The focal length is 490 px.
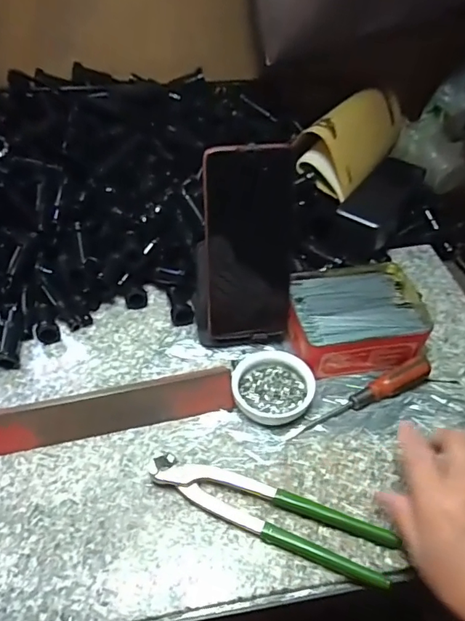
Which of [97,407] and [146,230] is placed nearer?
[97,407]

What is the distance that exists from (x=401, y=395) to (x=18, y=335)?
385 mm

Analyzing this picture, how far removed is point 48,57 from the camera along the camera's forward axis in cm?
64.1

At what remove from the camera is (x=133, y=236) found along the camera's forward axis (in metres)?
0.551

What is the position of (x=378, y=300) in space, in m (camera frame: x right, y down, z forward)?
(0.146, -0.006, 0.511)

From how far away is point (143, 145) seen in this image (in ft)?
1.980

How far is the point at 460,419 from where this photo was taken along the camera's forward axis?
1.474 ft

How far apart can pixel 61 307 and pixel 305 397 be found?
27.1 cm

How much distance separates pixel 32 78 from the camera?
2.102 feet

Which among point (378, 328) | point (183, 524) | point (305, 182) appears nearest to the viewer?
point (183, 524)

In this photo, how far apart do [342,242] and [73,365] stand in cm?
32.2

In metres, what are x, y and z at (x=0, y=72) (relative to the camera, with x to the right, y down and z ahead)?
(-0.289, -0.288, 0.650)

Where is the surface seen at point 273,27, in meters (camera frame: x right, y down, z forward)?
(0.040, -0.285, 0.566)

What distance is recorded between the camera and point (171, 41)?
65.0 cm

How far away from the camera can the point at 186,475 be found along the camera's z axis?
0.388m

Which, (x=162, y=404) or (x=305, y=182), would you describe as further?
(x=305, y=182)

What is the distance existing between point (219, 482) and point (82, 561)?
0.410 feet

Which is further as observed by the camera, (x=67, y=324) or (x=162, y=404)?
(x=67, y=324)

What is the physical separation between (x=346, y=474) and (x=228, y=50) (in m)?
0.537

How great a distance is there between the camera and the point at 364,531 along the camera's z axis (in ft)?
1.200

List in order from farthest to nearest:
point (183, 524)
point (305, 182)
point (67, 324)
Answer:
point (305, 182) > point (67, 324) > point (183, 524)

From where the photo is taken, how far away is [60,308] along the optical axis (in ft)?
1.711

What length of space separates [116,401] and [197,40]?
46.4 centimetres
